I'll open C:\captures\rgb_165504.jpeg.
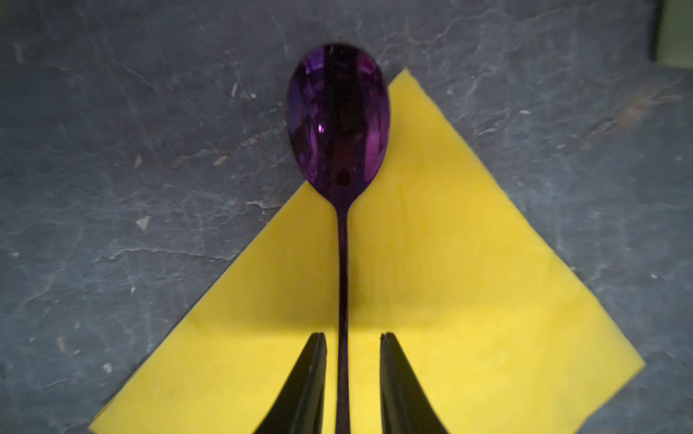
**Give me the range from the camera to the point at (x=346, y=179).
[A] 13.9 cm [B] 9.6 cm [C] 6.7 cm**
B

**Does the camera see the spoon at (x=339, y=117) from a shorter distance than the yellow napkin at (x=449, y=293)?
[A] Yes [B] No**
A

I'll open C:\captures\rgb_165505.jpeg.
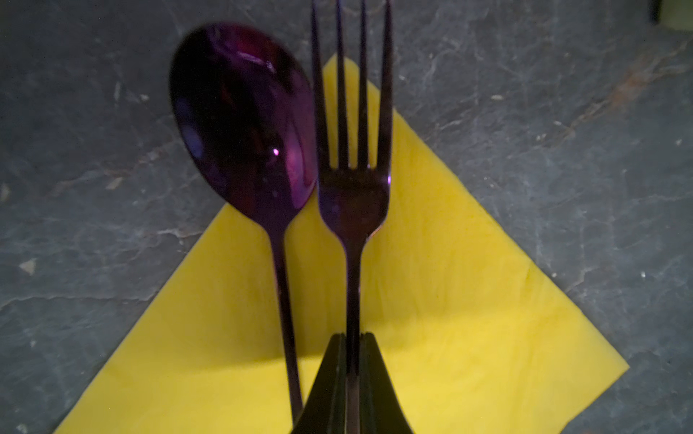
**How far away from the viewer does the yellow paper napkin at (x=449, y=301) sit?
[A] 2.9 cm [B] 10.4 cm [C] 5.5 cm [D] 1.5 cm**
B

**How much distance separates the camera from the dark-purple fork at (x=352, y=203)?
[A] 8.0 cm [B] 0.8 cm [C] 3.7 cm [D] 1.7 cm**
A

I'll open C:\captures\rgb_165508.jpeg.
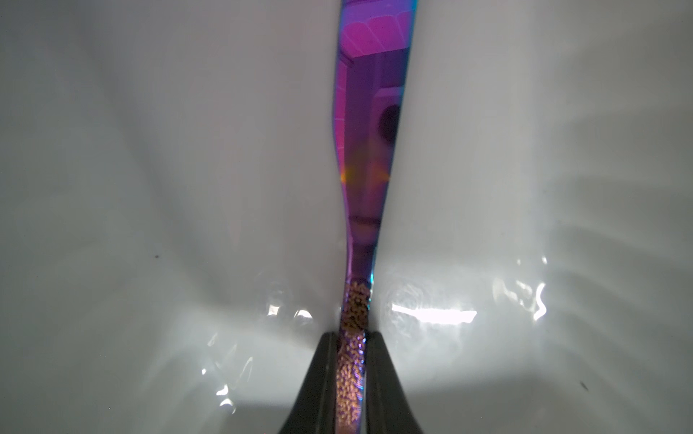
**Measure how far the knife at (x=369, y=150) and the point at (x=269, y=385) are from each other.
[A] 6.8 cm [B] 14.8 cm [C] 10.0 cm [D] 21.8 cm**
C

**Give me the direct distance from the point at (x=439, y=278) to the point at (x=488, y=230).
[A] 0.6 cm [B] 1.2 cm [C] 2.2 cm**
C

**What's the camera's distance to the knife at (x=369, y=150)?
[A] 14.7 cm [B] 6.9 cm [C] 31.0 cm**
B

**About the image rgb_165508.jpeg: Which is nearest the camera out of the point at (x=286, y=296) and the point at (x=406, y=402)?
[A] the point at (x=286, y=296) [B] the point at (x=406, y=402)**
B

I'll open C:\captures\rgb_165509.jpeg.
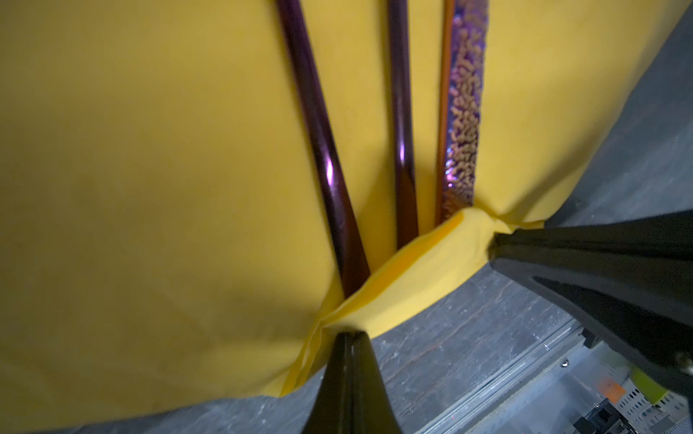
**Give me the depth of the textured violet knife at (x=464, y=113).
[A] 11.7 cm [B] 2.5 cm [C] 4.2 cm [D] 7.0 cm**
D

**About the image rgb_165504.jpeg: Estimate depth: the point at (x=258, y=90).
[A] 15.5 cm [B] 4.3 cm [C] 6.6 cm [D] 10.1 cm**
D

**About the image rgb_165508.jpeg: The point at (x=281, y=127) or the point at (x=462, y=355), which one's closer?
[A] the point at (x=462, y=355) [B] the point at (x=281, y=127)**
B

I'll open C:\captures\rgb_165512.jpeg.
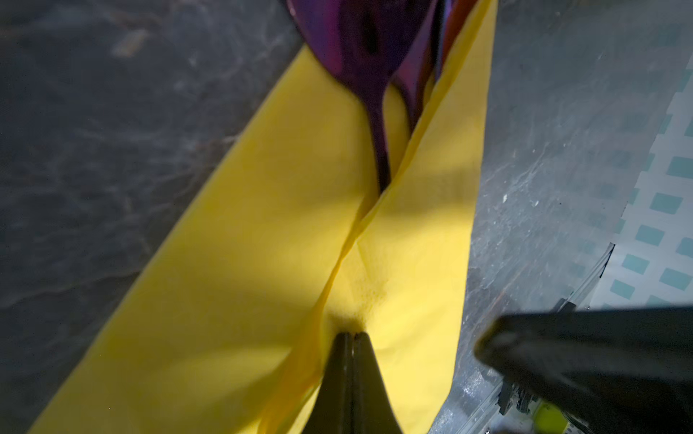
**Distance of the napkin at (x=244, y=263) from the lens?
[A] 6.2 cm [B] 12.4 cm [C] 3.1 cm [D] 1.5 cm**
A

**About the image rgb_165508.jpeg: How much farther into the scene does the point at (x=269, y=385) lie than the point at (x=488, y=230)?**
2.4 cm

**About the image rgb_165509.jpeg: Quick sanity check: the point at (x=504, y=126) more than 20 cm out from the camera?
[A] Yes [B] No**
B

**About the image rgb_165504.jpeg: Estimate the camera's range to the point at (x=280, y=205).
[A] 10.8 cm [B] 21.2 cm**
A

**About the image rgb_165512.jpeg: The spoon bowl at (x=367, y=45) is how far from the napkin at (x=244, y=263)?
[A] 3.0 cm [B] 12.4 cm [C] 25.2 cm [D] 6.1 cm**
D

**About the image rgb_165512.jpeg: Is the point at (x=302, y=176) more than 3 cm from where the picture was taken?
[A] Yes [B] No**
A

